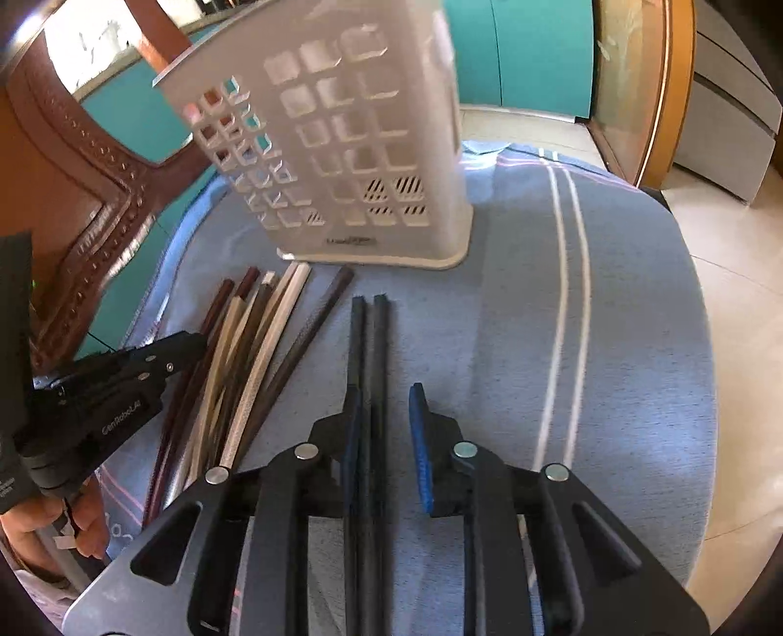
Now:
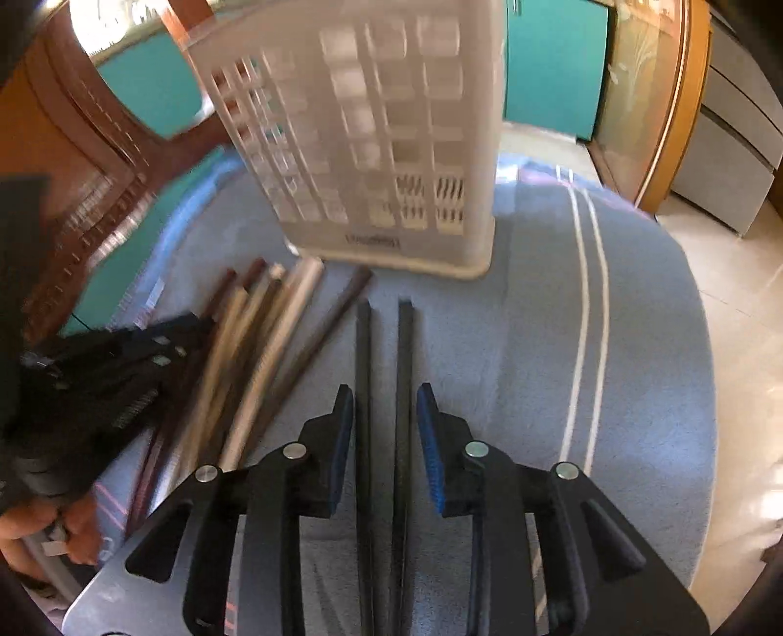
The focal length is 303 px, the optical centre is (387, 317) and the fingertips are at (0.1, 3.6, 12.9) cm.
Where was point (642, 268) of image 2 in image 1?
[627, 245]
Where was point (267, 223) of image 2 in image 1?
[259, 232]
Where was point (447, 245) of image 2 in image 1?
[418, 240]
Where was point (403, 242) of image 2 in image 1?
[378, 240]
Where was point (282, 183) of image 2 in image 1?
[261, 195]
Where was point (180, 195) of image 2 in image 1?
[178, 213]
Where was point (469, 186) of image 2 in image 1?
[425, 183]
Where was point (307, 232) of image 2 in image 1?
[291, 238]
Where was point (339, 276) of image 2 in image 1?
[323, 277]
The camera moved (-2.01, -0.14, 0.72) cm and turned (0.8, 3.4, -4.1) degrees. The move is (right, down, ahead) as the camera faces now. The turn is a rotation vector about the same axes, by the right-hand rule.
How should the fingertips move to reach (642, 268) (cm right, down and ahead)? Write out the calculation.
Match in image 1: (627, 245)
Lens distortion: too large to triangulate
Estimated depth ≈ 13.5 cm
Right of the camera ≈ 15.8 cm
Down from the camera ≈ -3.0 cm
Offset = (right, down, depth) − fingertips = (15.8, -3.0, 13.5) − (0.1, 3.6, 12.9) = (15.7, -6.6, 0.6) cm
Would closing now pinch that exact spot? no
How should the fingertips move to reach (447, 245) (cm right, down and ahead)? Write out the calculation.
Match in image 1: (418, 240)
Lens distortion: small
Corrected for the turn = (418, 240) rotated by (-0.8, -3.4, 4.1) degrees = (405, 247)
Shift in x = 405 − 447 = -42 px
Pixels from centre = 405 − 387 = 18 px
Depth = (focal length × move right − pixels from centre × move ahead) ÷ shift = (303 × (-2.01) − 18 × 0.72) ÷ (-42) = (-609.03 − 12.96) ÷ (-42) = -621.99 ÷ (-42) = 14.8 cm
Right of the camera ≈ 3.1 cm
Down from the camera ≈ -3.6 cm
Offset = (right, down, depth) − fingertips = (3.1, -3.6, 14.8) − (0.1, 3.6, 12.9) = (3.0, -7.2, 1.9) cm
Would closing now pinch that exact spot? no
